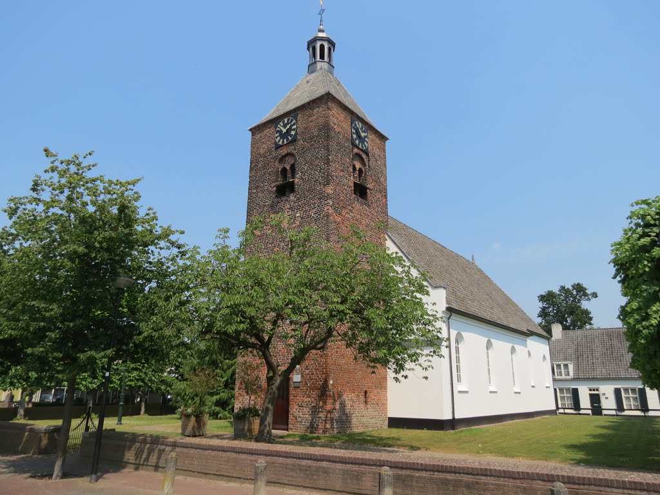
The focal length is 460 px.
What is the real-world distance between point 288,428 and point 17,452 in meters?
9.36

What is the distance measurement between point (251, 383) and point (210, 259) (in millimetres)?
6876

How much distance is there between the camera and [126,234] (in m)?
12.5

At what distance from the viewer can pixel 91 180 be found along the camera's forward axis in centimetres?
1262

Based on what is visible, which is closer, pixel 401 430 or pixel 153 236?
pixel 153 236

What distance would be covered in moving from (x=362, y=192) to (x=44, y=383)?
1558 cm

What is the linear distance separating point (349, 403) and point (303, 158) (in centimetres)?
1115

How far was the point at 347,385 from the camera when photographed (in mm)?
18672

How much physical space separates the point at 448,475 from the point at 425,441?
8316mm

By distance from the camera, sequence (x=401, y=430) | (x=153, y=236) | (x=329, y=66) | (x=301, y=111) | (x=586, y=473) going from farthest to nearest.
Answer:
1. (x=329, y=66)
2. (x=301, y=111)
3. (x=401, y=430)
4. (x=153, y=236)
5. (x=586, y=473)

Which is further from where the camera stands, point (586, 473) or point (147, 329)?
point (147, 329)

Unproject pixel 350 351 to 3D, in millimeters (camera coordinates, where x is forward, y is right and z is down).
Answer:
(19297, 874, 4345)

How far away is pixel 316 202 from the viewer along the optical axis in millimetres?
20422

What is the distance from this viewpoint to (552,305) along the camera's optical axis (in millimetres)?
75438

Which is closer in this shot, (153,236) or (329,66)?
(153,236)

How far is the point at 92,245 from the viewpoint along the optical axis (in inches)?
472

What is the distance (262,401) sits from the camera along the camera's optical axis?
19.9 meters

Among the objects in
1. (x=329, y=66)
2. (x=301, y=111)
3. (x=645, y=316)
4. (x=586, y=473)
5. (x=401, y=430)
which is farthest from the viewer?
(x=329, y=66)

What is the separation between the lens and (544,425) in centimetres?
2322

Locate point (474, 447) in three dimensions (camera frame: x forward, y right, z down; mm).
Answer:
(14711, 4584, 6369)

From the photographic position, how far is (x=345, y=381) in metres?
18.6

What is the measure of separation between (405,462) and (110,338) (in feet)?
27.2

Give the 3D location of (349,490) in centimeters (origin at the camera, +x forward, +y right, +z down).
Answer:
(906, 39, 477)
